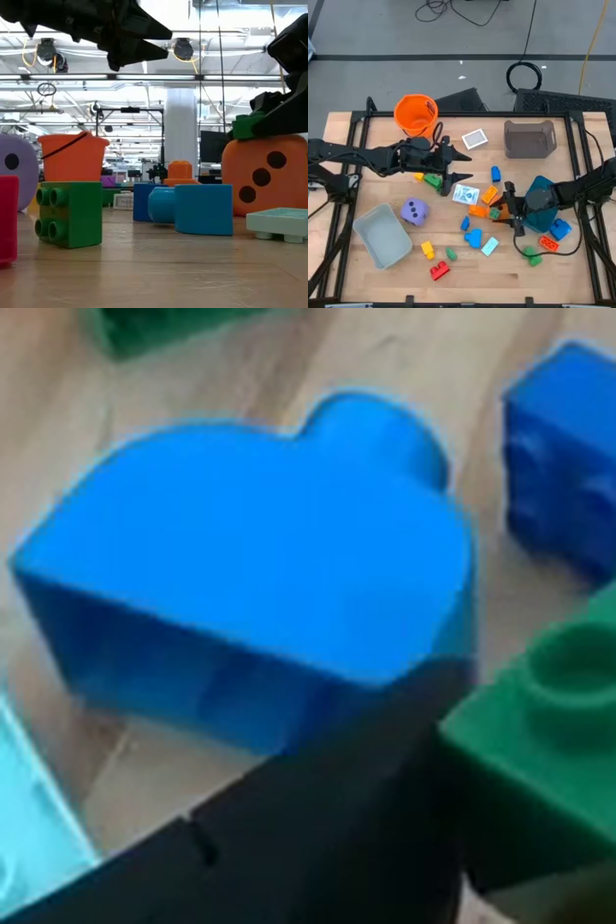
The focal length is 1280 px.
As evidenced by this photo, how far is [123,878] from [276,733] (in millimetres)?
129

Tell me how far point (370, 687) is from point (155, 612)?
3.3 centimetres

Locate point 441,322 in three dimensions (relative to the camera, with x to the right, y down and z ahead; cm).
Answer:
(2.8, -6.3, 26.8)

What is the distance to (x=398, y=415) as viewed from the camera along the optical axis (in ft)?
0.70

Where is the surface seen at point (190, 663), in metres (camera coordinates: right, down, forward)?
(-0.016, 0.007, 0.198)

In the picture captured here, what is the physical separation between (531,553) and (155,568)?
0.224 ft

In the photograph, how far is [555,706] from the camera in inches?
3.32

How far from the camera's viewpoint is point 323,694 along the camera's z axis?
0.19 m

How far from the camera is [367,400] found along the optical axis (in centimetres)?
21.6

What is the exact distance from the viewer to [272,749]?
0.20 metres

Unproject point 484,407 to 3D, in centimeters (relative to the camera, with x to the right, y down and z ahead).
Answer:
(3.5, -4.1, 25.0)

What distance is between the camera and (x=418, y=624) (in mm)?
180

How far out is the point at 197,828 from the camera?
0.08 meters

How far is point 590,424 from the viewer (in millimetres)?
200

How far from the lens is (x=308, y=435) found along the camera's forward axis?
213 millimetres
